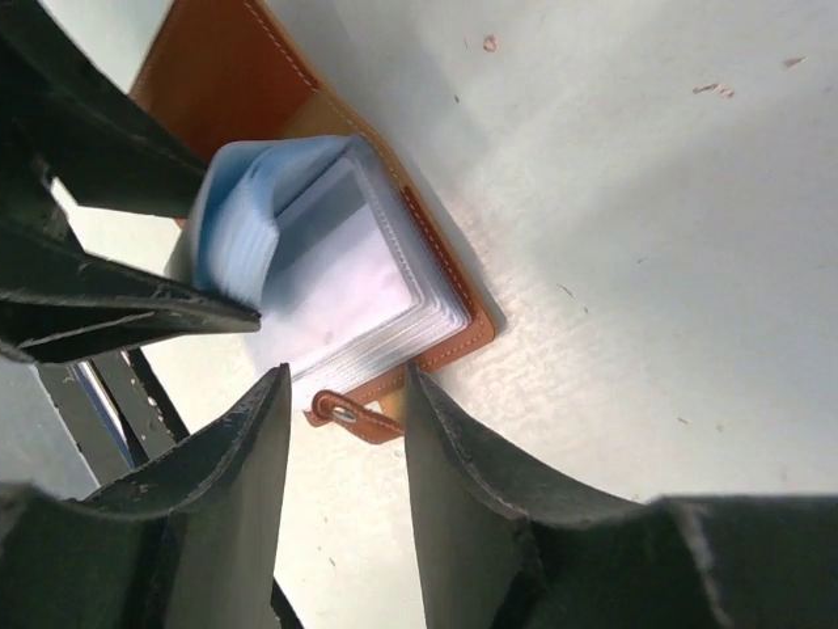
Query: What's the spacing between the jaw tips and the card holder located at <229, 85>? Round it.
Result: 12 centimetres
